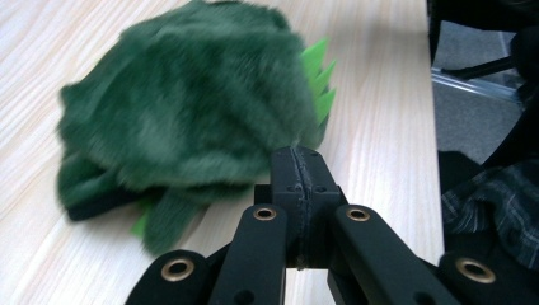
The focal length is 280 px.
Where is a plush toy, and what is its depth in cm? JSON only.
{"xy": [205, 93], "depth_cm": 13.3}
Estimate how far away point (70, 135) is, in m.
0.129
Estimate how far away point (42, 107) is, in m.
0.195
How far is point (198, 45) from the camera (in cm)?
12.8
